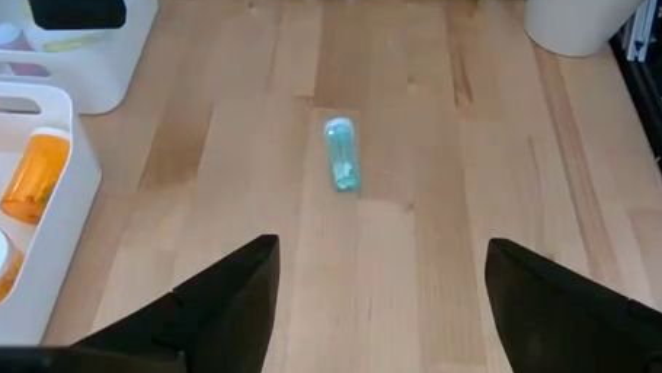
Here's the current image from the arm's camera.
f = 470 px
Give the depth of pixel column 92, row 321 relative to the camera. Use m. Looks like 0.342 m.
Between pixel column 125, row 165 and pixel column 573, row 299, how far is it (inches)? Just about 16.0 in.
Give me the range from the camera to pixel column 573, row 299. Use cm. Somewhere near 7.3 cm.
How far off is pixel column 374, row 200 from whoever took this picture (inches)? About 15.9 in.
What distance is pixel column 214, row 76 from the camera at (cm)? Its depth is about 47.5 cm.
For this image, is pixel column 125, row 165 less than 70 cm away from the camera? Yes.
